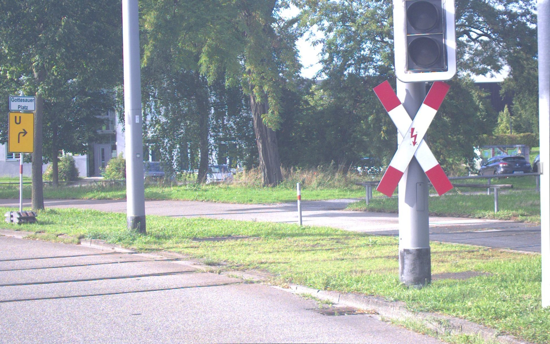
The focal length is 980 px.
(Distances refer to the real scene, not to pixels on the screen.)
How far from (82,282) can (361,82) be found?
2556 centimetres

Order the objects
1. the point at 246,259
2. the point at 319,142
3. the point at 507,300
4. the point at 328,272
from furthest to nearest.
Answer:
the point at 319,142 → the point at 246,259 → the point at 328,272 → the point at 507,300

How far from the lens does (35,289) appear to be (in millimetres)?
11663

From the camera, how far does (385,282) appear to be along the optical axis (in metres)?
11.0

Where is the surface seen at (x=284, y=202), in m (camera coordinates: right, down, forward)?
(0.31, 0.97, 28.41)

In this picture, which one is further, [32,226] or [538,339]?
[32,226]

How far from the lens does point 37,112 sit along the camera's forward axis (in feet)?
71.9

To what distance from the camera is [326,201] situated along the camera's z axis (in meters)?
28.8

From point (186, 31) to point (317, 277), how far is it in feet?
51.0

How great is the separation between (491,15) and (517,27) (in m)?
1.39

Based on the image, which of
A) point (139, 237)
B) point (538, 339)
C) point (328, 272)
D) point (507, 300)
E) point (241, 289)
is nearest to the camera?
point (538, 339)

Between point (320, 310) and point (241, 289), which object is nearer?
point (320, 310)

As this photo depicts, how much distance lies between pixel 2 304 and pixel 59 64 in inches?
492

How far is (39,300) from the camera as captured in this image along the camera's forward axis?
10.8 m

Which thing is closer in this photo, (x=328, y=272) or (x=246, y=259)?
(x=328, y=272)

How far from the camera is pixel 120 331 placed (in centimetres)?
881

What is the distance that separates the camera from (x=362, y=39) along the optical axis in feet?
122

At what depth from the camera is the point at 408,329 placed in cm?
865

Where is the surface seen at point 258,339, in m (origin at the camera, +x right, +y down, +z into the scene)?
(-0.13, 1.44, 8.33)

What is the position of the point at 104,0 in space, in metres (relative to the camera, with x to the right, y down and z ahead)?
(-3.89, -3.86, 22.71)

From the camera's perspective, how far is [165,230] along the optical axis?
63.0 feet

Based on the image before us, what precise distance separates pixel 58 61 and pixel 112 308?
12887 millimetres

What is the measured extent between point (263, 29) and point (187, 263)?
14445 mm
